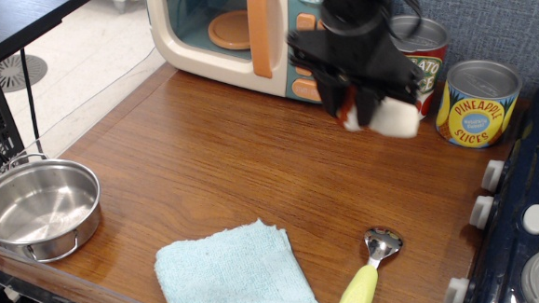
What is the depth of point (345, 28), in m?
0.346
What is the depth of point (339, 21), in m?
0.348
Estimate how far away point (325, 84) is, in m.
0.414
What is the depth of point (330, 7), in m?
0.345
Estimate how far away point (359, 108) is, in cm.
42.1
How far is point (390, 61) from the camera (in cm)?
38.5
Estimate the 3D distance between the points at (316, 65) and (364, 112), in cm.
5.0
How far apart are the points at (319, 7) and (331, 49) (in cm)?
3.2
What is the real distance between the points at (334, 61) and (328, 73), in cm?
2.2
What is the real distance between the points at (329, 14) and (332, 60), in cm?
4.3
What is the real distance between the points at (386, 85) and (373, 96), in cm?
1.2
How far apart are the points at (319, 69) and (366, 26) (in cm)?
7.0
